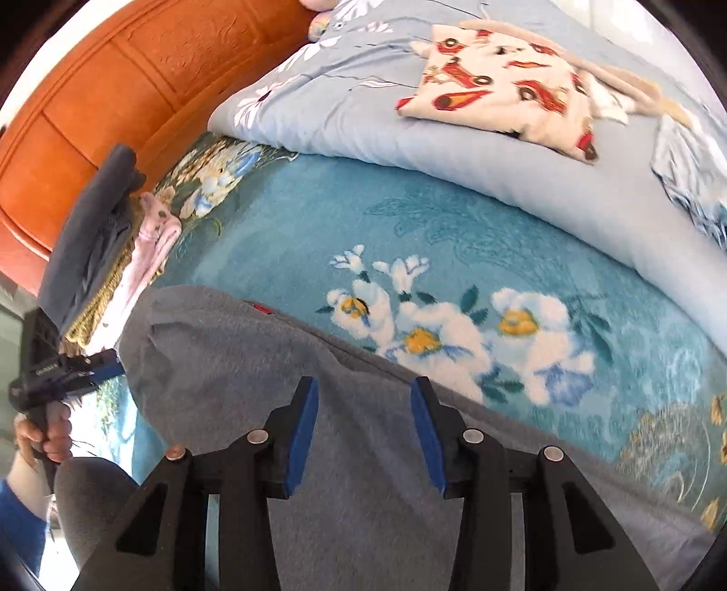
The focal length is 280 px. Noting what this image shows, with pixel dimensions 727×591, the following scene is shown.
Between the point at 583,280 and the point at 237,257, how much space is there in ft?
1.189

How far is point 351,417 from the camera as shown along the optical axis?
0.177 meters

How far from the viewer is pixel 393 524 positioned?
14.4cm

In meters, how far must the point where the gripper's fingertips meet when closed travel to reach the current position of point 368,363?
0.068

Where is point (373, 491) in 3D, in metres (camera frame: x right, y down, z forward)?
(0.007, 0.117, 0.157)

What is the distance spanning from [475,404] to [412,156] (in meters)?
0.228

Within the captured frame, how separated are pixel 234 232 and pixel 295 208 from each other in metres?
0.097

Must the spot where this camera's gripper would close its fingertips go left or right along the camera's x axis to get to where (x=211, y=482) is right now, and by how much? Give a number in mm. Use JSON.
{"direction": "left", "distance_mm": 44}

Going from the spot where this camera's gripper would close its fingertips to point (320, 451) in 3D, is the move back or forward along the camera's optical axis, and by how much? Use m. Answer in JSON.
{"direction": "forward", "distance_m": 0.044}

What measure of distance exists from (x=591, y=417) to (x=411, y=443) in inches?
5.23

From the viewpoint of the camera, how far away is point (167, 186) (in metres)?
0.524

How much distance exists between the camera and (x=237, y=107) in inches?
14.88

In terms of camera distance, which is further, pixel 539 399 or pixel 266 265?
pixel 266 265

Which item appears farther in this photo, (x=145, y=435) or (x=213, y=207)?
(x=213, y=207)

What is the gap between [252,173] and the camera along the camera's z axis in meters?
0.387

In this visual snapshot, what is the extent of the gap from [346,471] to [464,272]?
0.569 ft

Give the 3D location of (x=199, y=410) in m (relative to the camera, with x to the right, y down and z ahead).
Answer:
(-0.143, 0.086, 0.205)

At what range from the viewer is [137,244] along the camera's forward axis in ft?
1.126

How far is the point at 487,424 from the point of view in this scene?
157 mm

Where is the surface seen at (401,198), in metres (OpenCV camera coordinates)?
(0.040, -0.116, 0.264)

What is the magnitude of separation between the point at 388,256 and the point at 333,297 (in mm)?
61

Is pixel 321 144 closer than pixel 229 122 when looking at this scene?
Yes

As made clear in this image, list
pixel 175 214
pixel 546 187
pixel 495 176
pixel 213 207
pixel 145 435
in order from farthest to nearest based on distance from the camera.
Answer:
pixel 175 214, pixel 213 207, pixel 145 435, pixel 495 176, pixel 546 187

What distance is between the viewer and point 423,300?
21.8cm

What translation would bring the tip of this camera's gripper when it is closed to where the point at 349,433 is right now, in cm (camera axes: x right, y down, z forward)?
(-1.0, 4.4, 4.5)

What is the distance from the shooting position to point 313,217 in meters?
0.294

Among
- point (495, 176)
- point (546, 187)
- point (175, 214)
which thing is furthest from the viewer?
point (175, 214)
